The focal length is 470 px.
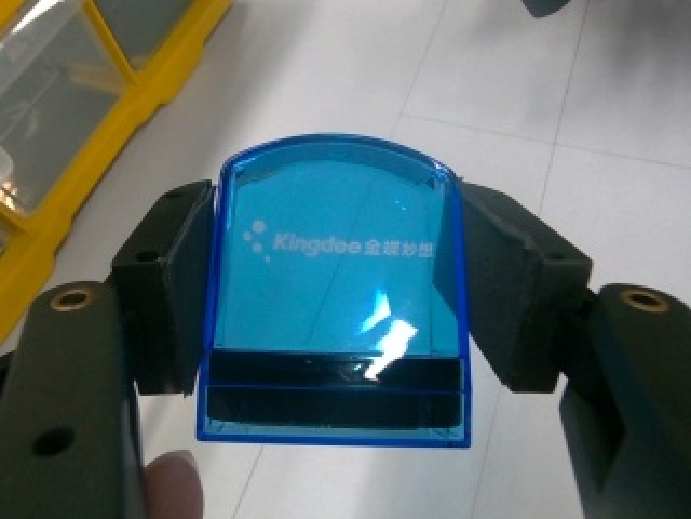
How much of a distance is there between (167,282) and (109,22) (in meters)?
0.26

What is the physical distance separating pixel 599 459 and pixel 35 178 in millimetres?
287

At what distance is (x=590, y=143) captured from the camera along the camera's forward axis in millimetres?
281

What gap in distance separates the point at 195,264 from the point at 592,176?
0.25 m

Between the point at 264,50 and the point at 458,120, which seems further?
the point at 264,50

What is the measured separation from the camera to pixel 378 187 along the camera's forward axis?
10.2 cm

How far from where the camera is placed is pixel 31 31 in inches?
8.53

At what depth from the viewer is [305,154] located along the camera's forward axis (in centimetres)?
10.2

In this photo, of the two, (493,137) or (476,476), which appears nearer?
(476,476)

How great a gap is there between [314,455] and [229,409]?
5.23 inches

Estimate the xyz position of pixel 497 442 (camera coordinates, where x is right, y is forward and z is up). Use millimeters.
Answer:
(65, 208, -78)

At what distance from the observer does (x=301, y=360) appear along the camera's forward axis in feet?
0.30

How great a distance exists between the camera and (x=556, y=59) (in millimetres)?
315

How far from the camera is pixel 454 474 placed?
20.2 centimetres

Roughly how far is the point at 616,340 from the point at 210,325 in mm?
69

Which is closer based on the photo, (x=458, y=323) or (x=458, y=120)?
(x=458, y=323)

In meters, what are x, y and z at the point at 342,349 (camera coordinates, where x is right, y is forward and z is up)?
(-0.001, 0.093, -0.018)

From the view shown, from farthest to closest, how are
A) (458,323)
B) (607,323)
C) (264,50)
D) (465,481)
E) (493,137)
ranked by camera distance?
1. (264,50)
2. (493,137)
3. (465,481)
4. (458,323)
5. (607,323)

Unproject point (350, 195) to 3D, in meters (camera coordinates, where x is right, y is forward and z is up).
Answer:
(0.001, 0.101, 0.014)

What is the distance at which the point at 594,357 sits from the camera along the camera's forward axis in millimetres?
76

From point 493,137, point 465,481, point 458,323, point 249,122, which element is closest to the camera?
point 458,323

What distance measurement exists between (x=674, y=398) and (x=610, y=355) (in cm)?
1.1

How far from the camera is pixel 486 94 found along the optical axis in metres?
0.30
